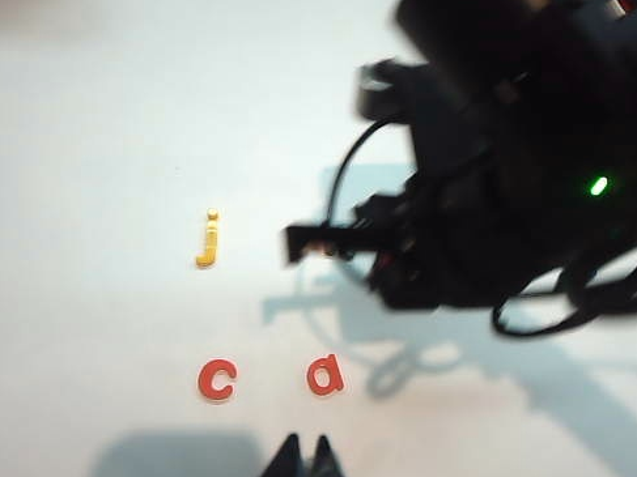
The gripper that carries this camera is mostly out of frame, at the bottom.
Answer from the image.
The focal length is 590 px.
1. What distance is the orange-red letter at pixel [328, 362] from the robot's fingertips?
292 mm
